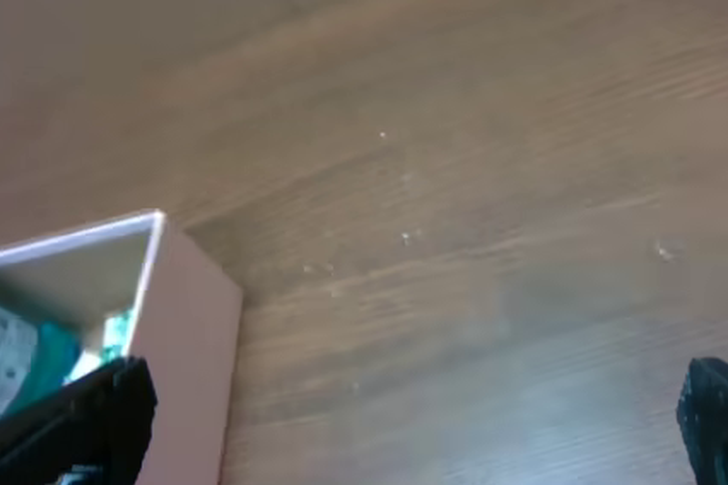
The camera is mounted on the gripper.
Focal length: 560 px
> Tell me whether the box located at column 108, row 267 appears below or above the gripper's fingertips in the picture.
The box located at column 108, row 267 appears above the gripper's fingertips in the picture.
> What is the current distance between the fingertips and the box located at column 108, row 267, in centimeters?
The fingertips are 34.1cm from the box located at column 108, row 267.
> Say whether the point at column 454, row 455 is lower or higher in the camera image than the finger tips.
The point at column 454, row 455 is lower in the camera image.
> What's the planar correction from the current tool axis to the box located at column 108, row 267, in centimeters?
The in-plane displacement from the gripper axis to the box located at column 108, row 267 amounts to 20.3cm left and 13.2cm down.
